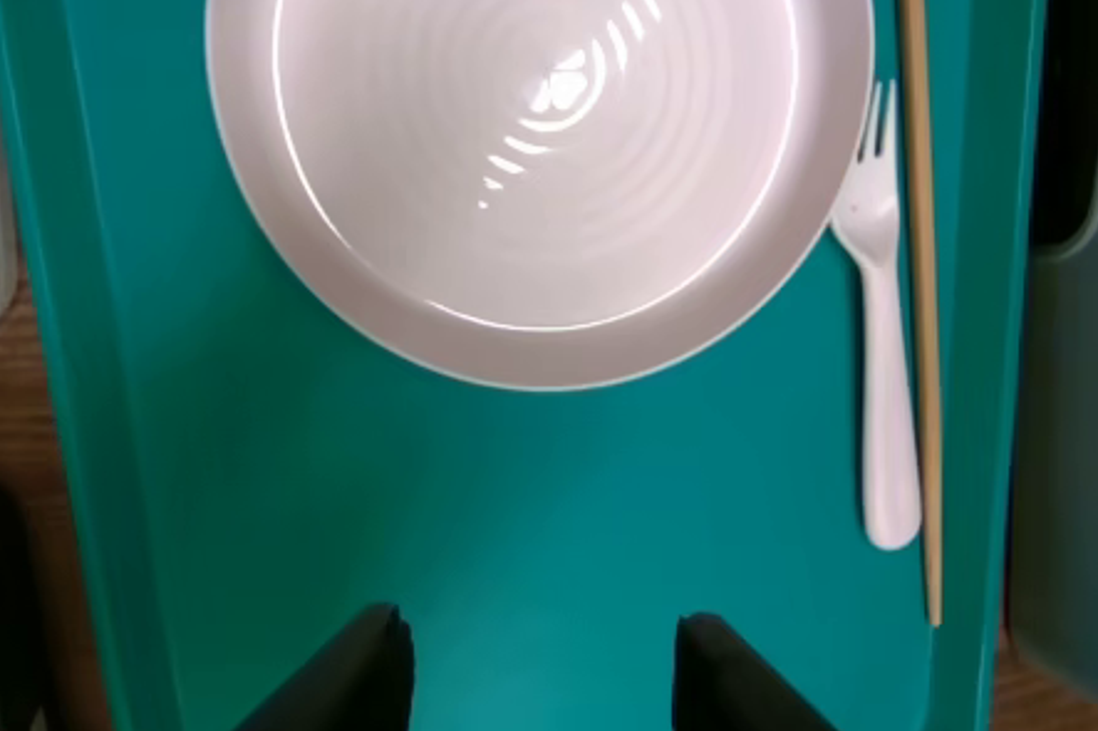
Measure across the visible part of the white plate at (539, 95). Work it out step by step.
True size ≈ 18.0 cm
Edge pixels: (226, 149), (851, 149)
Apparent size = 851 − 226 = 625 px
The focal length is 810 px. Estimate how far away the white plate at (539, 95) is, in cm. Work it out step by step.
Depth = focal length × true size ÷ apparent size = 810 × 18.0 ÷ 625 = 23.3 cm
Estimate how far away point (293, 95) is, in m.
0.228
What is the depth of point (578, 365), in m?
0.246
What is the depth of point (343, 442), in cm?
25.9
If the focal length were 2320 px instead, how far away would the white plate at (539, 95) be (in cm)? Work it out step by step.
Depth = focal length × true size ÷ apparent size = 2320 × 18.0 ÷ 625 = 66.8 cm
